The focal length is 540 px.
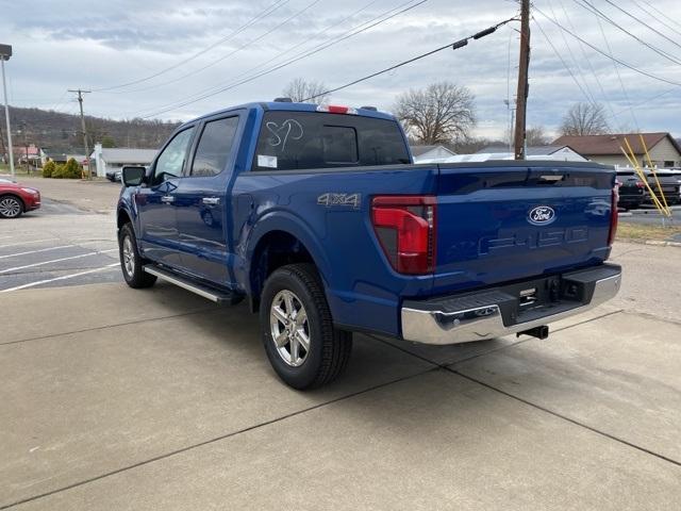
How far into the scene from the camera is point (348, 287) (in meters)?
3.15

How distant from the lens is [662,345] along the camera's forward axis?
15.5 feet

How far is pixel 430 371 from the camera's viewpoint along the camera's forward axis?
13.6 feet

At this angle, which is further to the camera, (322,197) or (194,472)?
(322,197)

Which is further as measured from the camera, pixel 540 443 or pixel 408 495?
pixel 540 443

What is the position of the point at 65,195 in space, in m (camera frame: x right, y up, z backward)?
(-16.05, 3.51, -31.64)

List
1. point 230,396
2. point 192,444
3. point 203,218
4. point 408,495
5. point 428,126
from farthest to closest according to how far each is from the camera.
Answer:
point 428,126 > point 203,218 > point 230,396 > point 192,444 > point 408,495

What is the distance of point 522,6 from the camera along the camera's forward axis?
1894 cm

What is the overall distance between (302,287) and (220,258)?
1.25 m

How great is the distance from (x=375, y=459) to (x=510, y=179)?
5.71 ft

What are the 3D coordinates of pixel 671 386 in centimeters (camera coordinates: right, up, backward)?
(236, -93, -386)

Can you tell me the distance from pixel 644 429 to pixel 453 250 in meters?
1.62

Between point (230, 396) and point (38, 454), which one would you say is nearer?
point (38, 454)

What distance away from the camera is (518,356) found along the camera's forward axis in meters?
4.49

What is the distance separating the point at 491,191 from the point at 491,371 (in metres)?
1.68

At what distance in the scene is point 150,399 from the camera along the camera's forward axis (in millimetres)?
3598

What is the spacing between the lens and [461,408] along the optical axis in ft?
11.5

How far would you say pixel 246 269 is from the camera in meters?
4.09

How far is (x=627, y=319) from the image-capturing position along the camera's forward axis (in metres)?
5.50

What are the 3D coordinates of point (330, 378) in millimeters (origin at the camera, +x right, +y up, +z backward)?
(-66, -805, -3553)

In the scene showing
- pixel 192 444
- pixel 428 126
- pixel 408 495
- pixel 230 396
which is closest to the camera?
pixel 408 495

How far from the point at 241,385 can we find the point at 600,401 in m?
2.45

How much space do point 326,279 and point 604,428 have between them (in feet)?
6.19
